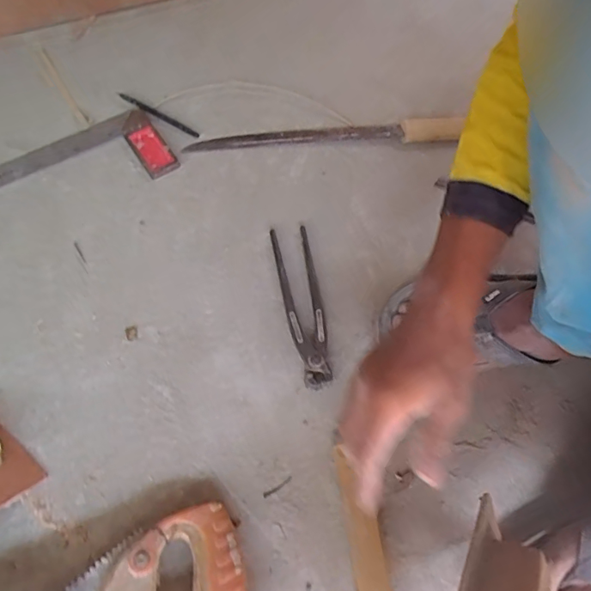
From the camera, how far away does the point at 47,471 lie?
1.430 feet

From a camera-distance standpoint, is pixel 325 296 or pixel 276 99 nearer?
pixel 325 296

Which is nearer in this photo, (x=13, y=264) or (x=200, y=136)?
(x=13, y=264)

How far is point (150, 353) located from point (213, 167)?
254 mm

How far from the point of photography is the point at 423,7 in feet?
2.68

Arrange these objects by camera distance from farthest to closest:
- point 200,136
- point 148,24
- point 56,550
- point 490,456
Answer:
point 148,24 > point 200,136 > point 490,456 > point 56,550

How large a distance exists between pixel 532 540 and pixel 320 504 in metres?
0.18

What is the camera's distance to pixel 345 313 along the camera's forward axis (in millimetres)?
514

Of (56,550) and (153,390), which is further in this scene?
(153,390)

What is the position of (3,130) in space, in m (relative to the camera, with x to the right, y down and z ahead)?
(-0.373, -0.212, 0.622)

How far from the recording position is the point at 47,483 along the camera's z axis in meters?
0.43

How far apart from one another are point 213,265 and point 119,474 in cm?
23.4

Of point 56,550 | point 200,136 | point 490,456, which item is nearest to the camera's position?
point 56,550

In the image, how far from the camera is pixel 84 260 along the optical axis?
21.40 inches

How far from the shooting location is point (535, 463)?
0.45 meters

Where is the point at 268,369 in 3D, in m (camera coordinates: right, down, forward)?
(-0.027, 0.076, 0.487)

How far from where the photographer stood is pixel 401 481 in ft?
1.43

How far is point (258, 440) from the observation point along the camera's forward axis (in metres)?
0.46

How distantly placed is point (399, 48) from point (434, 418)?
24.52 inches

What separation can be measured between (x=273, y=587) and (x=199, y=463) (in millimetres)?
122

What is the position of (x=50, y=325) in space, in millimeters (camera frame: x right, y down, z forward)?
(-256, 32, 505)

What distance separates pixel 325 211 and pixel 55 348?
0.34m

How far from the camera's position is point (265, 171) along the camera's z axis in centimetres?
61.4
